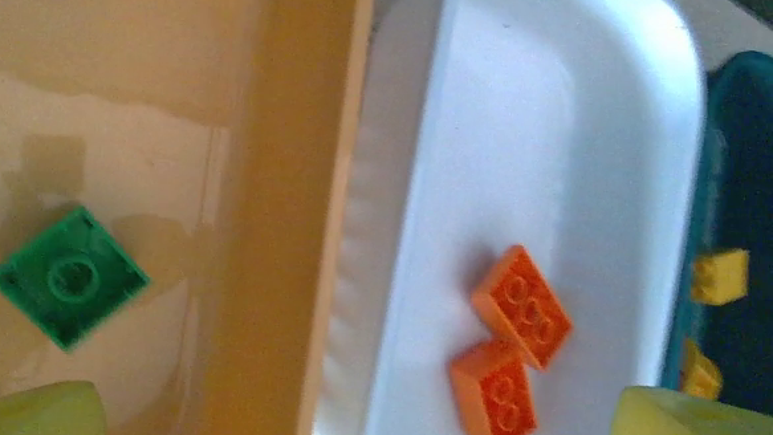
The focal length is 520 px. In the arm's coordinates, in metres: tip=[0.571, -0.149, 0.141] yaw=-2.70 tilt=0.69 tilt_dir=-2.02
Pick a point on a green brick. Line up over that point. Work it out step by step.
Green brick: at (68, 277)
Spot straight below the gripper: (189, 296)
Offset right in the picture ~ -0.041 m
Offset up in the picture ~ 0.013 m
Picture right, in the arm's axes = (cos(yaw), sin(yaw)) = (cos(-2.70), sin(-2.70)) = (-0.904, -0.427)
Picture up, in the arm's axes = (-sin(yaw), cos(yaw)) = (0.427, -0.904)
Move = offset right * picture right + offset up * picture up = -0.041 * (-0.904, -0.427) + 0.013 * (0.427, -0.904) = (0.043, 0.006) m
New position = tip + move = (0.571, -0.149) + (0.043, 0.006) = (0.614, -0.143) m
Distance to move = sqrt(0.043**2 + 0.006**2) = 0.043 m
Lined up before moving (within 0.02 m)? 0.043 >= 0.02, so no
